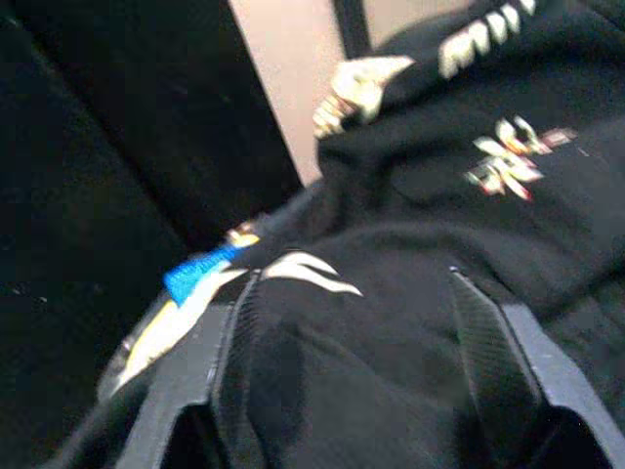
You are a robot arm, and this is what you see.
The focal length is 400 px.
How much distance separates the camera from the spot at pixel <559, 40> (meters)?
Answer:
About 0.18 meters
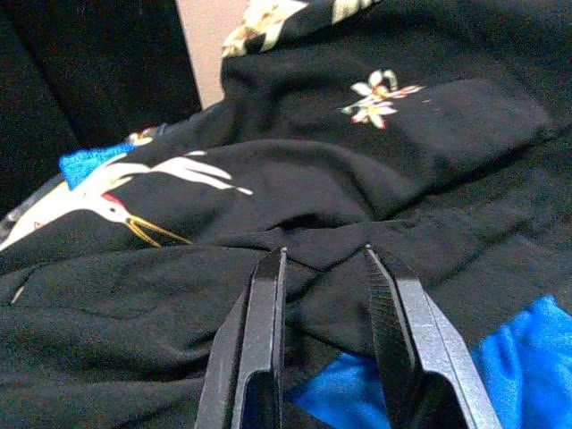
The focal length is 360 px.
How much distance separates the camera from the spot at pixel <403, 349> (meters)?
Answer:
About 0.07 meters
